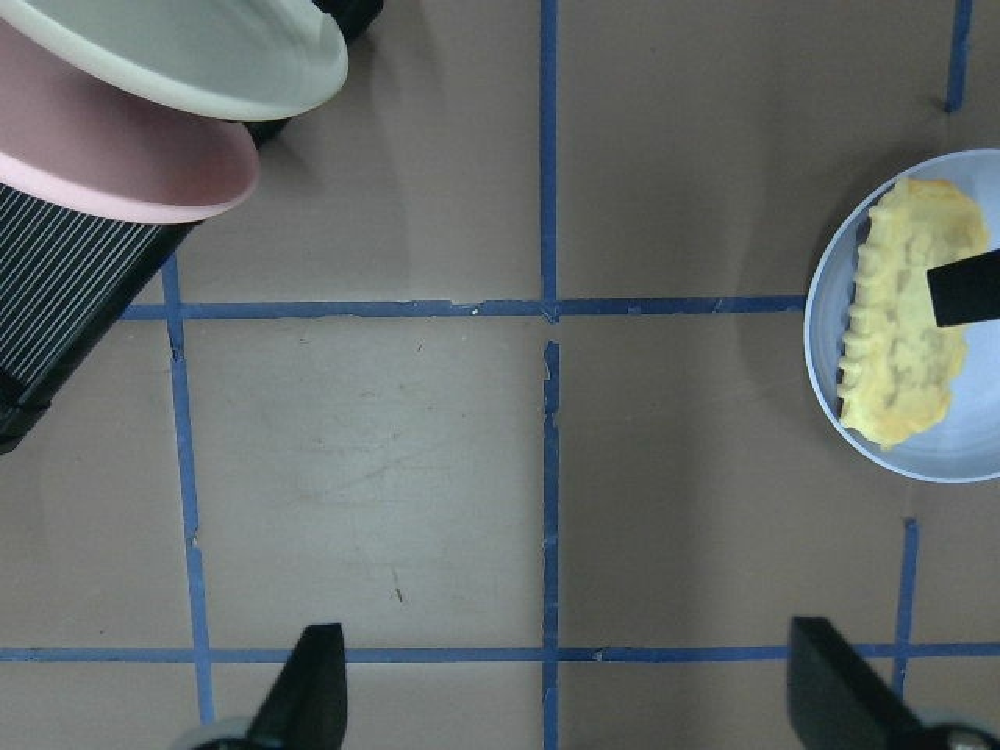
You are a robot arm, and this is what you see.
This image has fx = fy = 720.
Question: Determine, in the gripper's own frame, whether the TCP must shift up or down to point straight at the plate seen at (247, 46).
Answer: Up

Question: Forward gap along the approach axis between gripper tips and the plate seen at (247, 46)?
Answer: 23.7 cm

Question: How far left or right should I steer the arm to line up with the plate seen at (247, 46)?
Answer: Left 14.7 cm

